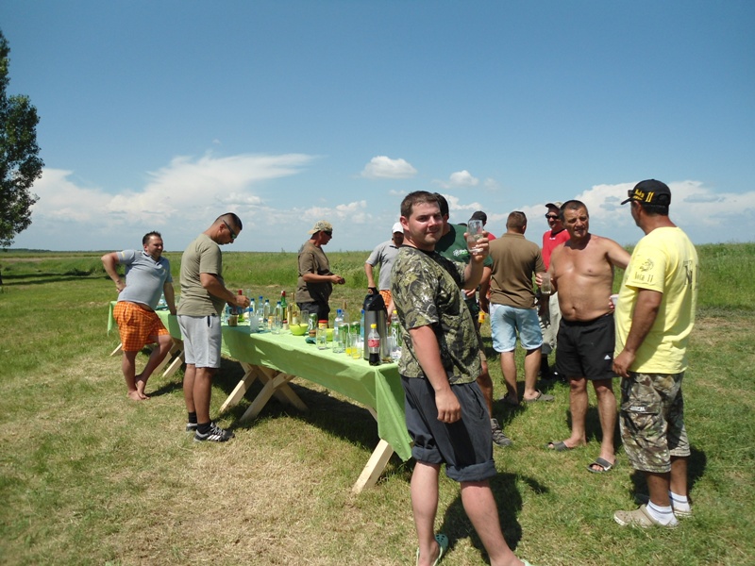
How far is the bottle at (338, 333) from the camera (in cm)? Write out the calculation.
Edges: (338, 308), (338, 352)
Real size across the view: about 31.1 cm
Size in pixels = 352 - 308 = 44 px
Focal length: about 570 px
Distance from the camera = focal length * real size / size in pixels = 570 * 31.1 / 44 = 402.9 cm
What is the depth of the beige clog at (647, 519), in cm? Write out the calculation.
Edges: (613, 519), (677, 519)
Real size across the view: about 32.4 cm
Size in pixels = 677 - 613 = 64 px
Distance from the camera = focal length * real size / size in pixels = 570 * 32.4 / 64 = 288.6 cm
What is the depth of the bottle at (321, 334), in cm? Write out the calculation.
Edges: (322, 319), (320, 349)
Real size across the view: about 19.4 cm
Size in pixels = sqrt((322 - 320)^2 + (349 - 319)^2) = 30 px
Distance from the camera = focal length * real size / size in pixels = 570 * 19.4 / 30 = 368.6 cm
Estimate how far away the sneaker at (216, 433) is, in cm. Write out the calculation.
Edges: (195, 432), (233, 434)
Real size across the view: about 28.9 cm
Size in pixels = sqrt((233 - 195)^2 + (434 - 432)^2) = 38 px
Distance from the camera = focal length * real size / size in pixels = 570 * 28.9 / 38 = 433.5 cm
